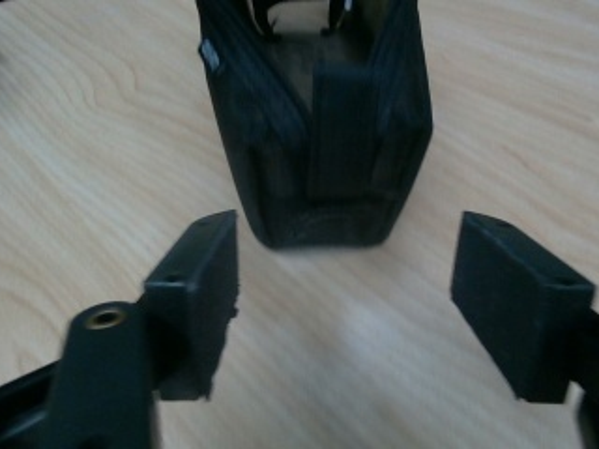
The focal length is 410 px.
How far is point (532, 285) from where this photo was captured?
72 millimetres

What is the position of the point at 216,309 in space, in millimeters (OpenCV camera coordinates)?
(-17, 17, 82)

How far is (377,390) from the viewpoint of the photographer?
0.13 meters

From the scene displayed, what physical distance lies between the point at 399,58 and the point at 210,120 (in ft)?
0.42

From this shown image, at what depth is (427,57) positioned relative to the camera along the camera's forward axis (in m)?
0.27

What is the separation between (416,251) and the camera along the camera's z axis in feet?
0.56

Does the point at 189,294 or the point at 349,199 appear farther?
the point at 349,199

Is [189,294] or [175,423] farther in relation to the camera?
[175,423]

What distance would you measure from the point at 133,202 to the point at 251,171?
0.263 feet

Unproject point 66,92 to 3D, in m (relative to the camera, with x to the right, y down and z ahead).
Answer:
(-0.143, -0.081, 0.251)

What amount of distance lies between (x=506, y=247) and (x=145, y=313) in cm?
7.0

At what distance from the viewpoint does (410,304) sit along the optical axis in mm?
154

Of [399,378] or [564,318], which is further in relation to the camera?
[399,378]

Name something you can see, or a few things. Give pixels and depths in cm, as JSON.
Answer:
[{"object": "pouch", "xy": [317, 113], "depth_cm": 11.9}]

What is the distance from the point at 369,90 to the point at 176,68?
19.3cm

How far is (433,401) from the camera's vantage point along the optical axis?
0.13 m

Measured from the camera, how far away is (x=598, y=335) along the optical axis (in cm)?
6.7

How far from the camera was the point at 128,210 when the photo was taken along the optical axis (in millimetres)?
187
